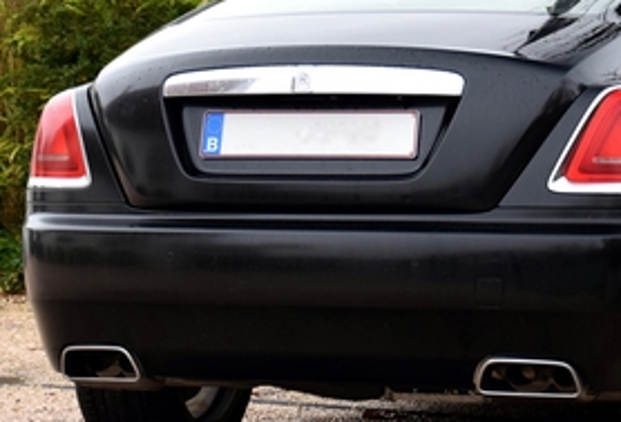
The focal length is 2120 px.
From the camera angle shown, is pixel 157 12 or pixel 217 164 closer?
pixel 217 164

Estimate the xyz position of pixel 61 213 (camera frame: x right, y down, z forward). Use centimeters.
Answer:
(-57, 0, 487)

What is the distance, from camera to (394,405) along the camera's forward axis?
255 inches

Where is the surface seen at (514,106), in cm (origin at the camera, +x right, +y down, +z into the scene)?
(43, -22, 446)

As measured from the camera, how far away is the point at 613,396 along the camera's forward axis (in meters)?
4.47

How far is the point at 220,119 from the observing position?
4.71 metres

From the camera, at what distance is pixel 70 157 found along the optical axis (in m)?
4.90

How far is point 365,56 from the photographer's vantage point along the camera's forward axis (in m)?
4.59

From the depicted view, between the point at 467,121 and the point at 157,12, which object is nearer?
the point at 467,121

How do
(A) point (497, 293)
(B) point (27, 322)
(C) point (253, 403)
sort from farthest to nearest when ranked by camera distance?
(B) point (27, 322) > (C) point (253, 403) > (A) point (497, 293)

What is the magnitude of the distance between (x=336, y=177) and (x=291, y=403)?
7.16 feet

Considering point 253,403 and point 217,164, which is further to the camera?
point 253,403

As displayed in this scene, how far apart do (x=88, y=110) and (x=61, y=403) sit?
203 centimetres

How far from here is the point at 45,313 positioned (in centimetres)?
487

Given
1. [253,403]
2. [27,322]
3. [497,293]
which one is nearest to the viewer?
[497,293]

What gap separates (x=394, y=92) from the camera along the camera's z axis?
14.8ft

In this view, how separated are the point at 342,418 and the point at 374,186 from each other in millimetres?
1884

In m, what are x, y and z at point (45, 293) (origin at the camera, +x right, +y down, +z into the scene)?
(-0.60, 0.19, 4.85)

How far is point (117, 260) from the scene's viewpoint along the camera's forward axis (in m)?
4.70

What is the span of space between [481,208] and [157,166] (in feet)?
2.51

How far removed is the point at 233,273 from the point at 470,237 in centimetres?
53

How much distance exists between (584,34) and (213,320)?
3.36 feet

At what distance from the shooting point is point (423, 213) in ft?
14.6
